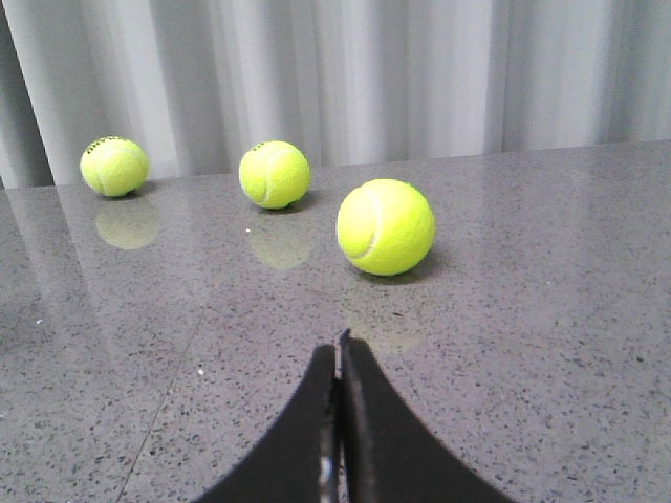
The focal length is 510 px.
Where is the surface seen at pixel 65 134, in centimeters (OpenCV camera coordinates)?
(-33.0, -13.0, 64.5)

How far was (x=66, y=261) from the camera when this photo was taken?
426 mm

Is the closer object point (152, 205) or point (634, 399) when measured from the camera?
point (634, 399)

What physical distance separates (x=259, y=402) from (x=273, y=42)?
18.51 inches

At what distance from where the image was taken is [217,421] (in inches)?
9.56

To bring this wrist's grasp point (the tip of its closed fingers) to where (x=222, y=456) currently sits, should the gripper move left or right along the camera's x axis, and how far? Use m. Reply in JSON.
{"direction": "left", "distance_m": 0.050}

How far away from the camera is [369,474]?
0.07m

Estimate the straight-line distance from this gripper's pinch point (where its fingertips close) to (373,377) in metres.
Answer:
0.02

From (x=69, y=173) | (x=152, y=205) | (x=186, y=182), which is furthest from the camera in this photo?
(x=69, y=173)

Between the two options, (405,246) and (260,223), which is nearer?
(405,246)

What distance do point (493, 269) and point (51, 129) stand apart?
557 mm

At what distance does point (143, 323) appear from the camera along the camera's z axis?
329 mm

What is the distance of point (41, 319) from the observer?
344 mm

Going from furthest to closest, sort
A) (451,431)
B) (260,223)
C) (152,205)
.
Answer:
(152,205) → (260,223) → (451,431)

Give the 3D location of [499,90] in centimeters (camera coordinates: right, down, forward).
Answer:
(20.3, -18.0, 62.9)

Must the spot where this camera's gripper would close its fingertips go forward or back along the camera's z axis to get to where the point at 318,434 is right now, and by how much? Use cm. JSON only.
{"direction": "back", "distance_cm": 4.0}

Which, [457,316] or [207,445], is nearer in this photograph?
[207,445]

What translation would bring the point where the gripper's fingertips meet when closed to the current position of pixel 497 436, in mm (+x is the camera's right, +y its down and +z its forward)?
(68, 52, 106)

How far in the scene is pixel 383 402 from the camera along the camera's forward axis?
0.09 meters

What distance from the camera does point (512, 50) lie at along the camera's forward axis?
619mm

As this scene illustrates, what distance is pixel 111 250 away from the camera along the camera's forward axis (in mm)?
440

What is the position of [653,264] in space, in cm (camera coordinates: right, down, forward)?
(21.8, 1.7, 35.3)

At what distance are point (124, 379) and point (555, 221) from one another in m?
0.34

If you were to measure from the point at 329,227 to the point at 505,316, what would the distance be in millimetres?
189

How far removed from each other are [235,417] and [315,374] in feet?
0.54

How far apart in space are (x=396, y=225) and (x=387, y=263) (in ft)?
0.09

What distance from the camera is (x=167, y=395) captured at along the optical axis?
0.26m
